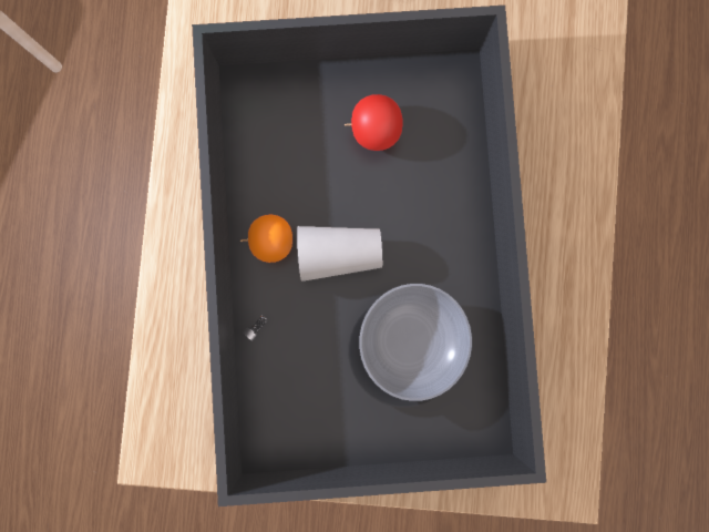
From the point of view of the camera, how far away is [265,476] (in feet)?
3.071

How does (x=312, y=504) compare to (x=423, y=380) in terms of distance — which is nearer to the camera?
(x=423, y=380)

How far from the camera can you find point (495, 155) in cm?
94.7

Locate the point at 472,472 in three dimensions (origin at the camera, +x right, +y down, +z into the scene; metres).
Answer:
(0.148, 0.260, 0.874)

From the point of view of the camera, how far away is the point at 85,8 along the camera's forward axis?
1.731 m

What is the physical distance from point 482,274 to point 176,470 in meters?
0.505

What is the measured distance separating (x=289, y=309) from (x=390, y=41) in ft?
1.295

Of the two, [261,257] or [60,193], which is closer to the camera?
[261,257]

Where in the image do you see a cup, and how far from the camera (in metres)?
[337, 251], 0.912 metres

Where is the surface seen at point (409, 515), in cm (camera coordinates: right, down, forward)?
(13.0, 59.3, 165.3)

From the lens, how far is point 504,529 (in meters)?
1.653

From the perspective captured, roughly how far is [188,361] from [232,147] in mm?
308

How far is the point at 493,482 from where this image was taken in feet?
2.777

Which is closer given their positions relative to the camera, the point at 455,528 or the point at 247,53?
the point at 247,53

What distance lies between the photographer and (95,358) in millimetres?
1671

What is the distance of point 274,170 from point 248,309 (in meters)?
0.201

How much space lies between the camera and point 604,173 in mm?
996

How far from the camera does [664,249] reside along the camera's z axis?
1.703 metres

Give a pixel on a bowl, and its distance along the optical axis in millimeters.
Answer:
(415, 341), 955 millimeters
